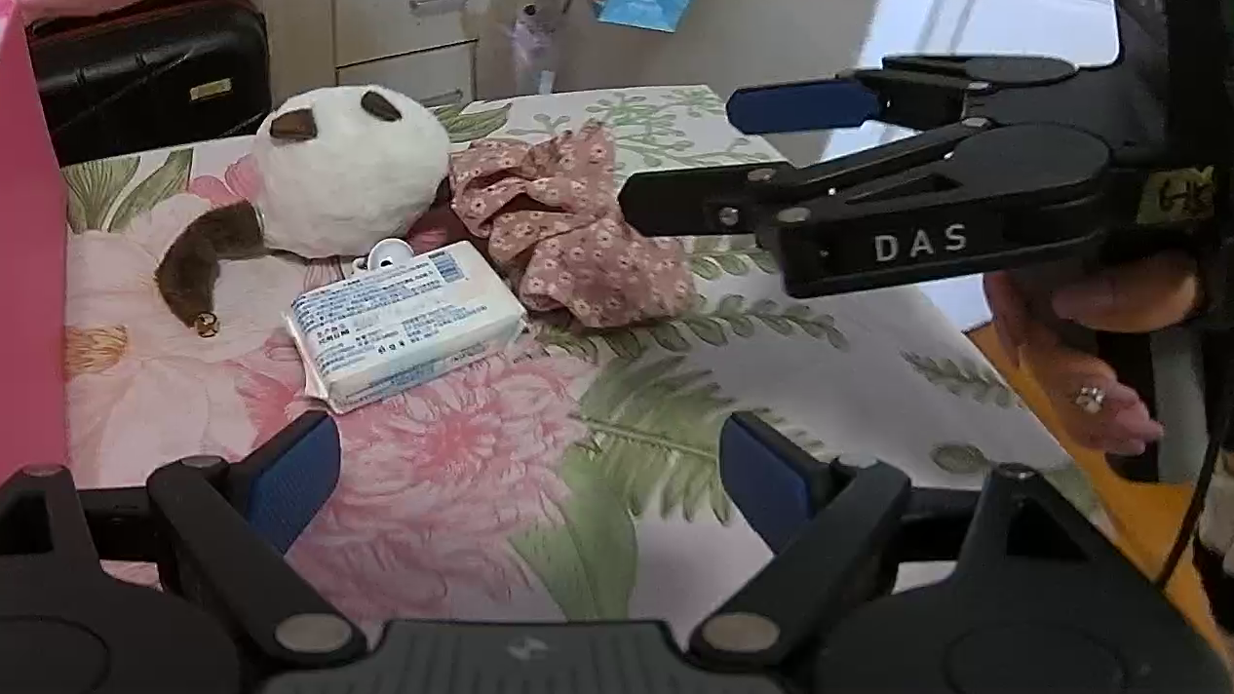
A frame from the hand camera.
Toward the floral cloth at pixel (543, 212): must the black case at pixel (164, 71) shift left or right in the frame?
right
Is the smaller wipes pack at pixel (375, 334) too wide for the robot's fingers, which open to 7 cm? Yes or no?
no
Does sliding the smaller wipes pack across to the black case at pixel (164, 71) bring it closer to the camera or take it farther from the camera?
farther
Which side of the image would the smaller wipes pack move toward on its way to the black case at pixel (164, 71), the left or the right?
left
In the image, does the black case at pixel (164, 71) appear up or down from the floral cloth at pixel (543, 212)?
up
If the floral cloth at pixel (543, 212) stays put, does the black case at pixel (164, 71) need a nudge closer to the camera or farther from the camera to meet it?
closer
